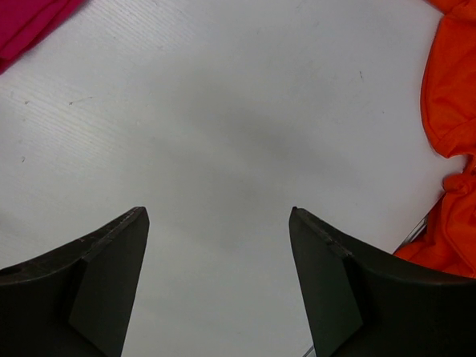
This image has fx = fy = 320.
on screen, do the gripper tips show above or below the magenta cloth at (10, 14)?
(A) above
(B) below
(B)
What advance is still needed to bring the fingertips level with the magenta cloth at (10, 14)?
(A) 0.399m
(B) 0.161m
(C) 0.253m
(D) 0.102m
(B)
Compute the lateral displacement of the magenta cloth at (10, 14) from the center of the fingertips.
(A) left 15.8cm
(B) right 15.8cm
(A)
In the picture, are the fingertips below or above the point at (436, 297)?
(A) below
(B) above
(B)
